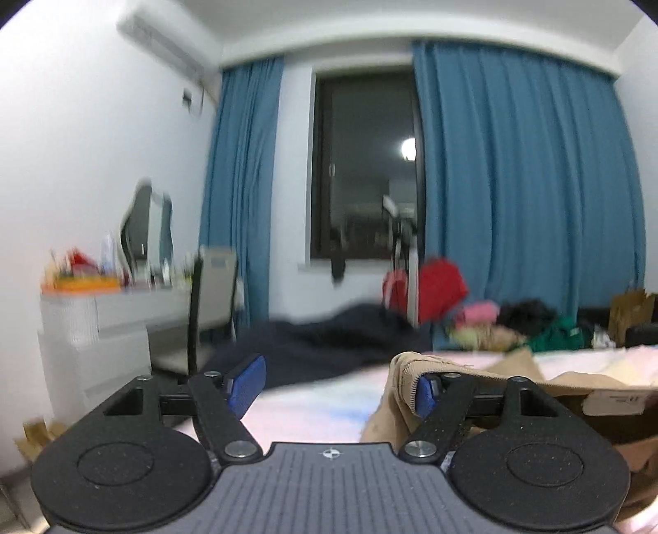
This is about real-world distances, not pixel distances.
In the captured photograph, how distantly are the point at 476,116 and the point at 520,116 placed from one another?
31.3 centimetres

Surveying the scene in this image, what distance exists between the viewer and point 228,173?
1985 mm

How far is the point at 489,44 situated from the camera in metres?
1.434

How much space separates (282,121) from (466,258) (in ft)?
5.008

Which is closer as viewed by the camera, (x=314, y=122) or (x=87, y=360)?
(x=87, y=360)

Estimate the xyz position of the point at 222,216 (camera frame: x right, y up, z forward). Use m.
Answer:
(-0.740, 0.450, 2.001)

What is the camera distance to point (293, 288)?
6.584ft

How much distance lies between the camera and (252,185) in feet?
6.402

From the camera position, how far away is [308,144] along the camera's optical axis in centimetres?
193.7

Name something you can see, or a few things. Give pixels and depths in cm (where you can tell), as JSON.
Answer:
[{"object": "tan garment", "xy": [401, 365]}, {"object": "sheet", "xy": [312, 410]}, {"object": "chair", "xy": [213, 288], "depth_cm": 133.8}, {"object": "white desk", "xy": [123, 312], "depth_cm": 96.6}]

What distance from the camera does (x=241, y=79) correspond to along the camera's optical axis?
6.371ft

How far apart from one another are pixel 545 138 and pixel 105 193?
8.118 feet

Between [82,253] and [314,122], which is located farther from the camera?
[314,122]

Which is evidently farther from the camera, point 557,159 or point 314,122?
point 314,122

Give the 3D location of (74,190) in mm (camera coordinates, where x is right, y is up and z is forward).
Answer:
(-1165, 418, 1003)

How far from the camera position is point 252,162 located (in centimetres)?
194.0

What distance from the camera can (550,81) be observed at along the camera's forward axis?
1352mm

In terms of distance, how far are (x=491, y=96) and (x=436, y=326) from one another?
1.450 metres
